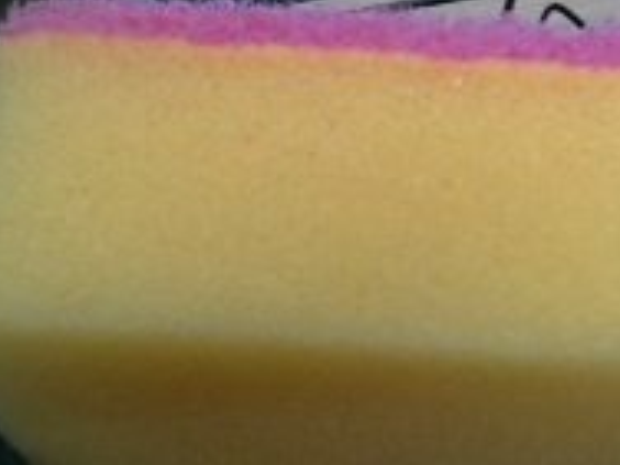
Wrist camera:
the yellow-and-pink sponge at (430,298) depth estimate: 4.0 cm
